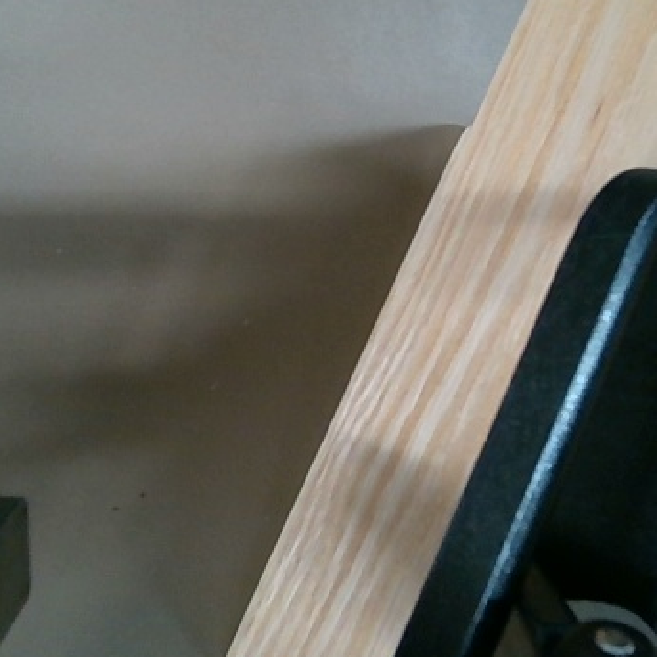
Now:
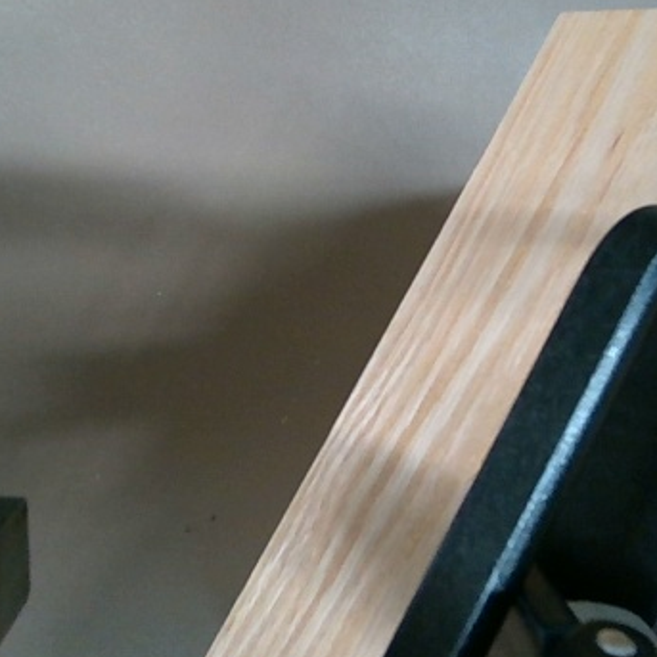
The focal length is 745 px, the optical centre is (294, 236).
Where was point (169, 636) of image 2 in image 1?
[107, 618]
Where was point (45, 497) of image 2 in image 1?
out of view
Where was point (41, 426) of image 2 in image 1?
out of view
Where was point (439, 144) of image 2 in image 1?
[365, 72]
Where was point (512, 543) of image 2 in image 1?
on the gripper
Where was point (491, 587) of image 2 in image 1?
on the gripper
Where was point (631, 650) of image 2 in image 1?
on the gripper
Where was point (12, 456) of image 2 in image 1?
out of view
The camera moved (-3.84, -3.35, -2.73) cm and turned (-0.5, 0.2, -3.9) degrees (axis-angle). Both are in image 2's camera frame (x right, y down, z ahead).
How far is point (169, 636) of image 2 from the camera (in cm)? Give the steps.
Match in image 1: (107, 618)
Lens distortion: small
Without the rotation = (107, 618) rotated by (0.5, -0.2, 3.9) degrees = (80, 597)
Shift in x = 80 - 169 = -89 px
Pixels from centre = 80 - 294 = -214 px
Depth = (focal length * move right - pixels from centre * move ahead) / shift = (745 * (-3.84) - (-214) * (-2.73)) / (-89) = (-2860.8 - 584.22) / (-89) = -3445.02 / (-89) = 38.7 cm
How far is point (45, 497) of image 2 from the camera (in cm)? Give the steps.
Match in image 1: out of view, so can't triangulate
Depth: about 33.2 cm
